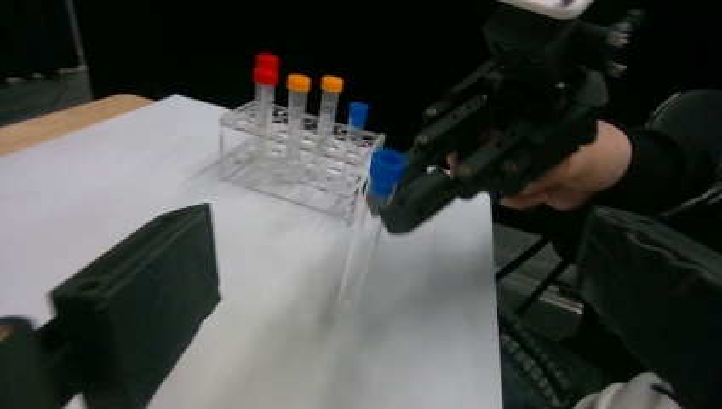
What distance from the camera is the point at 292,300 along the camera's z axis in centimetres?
28.4

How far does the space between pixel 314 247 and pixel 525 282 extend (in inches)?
46.47

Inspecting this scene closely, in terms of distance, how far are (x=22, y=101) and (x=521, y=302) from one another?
2.39m

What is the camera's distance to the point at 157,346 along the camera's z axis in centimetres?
6.7

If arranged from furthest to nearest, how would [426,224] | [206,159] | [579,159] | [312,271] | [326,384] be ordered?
1. [206,159]
2. [426,224]
3. [312,271]
4. [326,384]
5. [579,159]

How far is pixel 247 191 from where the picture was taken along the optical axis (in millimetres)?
396

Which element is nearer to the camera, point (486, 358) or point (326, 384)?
point (326, 384)

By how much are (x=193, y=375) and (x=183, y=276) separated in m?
0.18

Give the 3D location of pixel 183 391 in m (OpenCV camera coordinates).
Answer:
(-0.104, 0.108, 0.213)

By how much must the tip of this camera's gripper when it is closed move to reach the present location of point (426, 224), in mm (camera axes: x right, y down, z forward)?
(62, 13, 294)

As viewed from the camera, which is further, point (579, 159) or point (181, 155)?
point (181, 155)

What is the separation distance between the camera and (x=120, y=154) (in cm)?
41.2

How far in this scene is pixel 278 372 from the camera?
23.4cm

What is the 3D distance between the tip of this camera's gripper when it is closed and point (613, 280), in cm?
5.8

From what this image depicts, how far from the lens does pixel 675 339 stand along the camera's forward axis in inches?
2.49

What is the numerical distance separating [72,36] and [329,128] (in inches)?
99.23

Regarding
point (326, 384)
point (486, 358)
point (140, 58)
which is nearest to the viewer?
point (326, 384)

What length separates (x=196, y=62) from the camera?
1237 millimetres

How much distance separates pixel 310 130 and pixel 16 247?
0.27 metres

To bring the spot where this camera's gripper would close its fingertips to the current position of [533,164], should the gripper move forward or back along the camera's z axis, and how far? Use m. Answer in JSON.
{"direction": "forward", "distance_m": 0.072}

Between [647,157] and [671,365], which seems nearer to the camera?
[671,365]

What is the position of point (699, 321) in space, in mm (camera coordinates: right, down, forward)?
(54, 19, 59)

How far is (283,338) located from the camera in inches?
10.06

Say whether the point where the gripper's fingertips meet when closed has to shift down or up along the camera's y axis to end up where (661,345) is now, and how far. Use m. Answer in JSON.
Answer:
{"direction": "down", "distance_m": 0.018}

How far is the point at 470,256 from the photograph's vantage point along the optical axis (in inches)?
14.67

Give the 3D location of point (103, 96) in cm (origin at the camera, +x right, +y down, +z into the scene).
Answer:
(-94.0, -39.7, 133.6)

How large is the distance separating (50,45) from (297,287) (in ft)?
8.39
